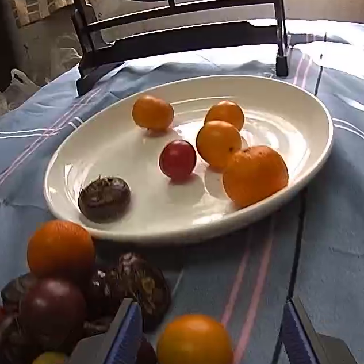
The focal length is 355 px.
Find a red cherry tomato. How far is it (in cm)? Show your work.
Location: (178, 158)
Endpoints: (164, 147), (193, 175)
Apparent size = √((193 - 164)² + (175 - 147)²) = 40 px
Actual size ≈ 3.4 cm
Depth = focal length · actual size / apparent size = 355 · 3.4 / 40 = 30.2 cm
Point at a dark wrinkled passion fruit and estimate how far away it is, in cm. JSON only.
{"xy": [103, 199], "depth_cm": 26.0}
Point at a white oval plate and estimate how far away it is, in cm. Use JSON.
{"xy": [303, 114], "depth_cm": 31.1}
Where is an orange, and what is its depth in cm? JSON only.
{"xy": [195, 354], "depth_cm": 15.0}
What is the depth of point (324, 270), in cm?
20.7
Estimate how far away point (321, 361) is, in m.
0.08
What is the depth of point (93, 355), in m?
0.09
